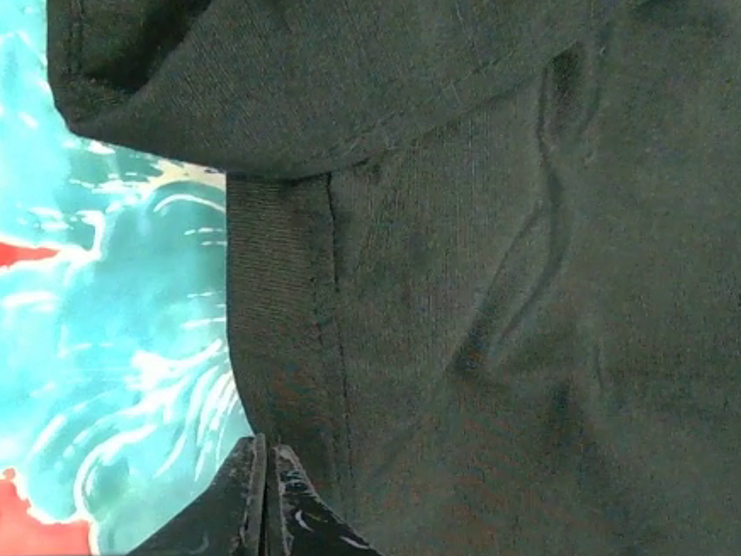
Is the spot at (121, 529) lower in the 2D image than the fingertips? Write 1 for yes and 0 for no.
1
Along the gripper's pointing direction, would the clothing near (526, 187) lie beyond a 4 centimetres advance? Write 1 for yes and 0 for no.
0
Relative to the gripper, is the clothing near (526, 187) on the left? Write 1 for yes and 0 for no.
0
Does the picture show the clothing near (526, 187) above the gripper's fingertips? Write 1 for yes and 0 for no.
1
